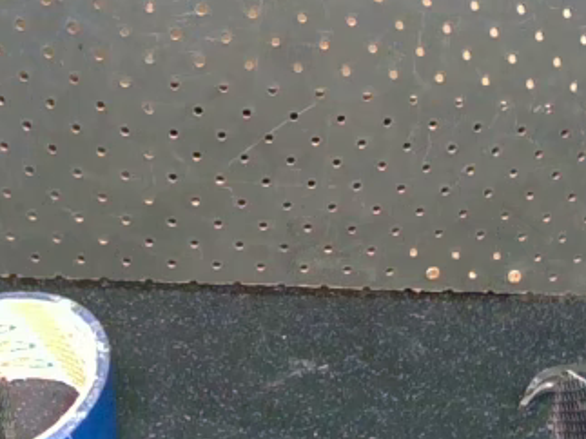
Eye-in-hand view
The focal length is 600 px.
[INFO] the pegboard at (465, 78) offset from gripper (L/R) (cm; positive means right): 9
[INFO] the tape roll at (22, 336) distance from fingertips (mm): 208
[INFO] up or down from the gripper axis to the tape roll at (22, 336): down
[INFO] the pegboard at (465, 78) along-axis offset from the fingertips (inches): 9
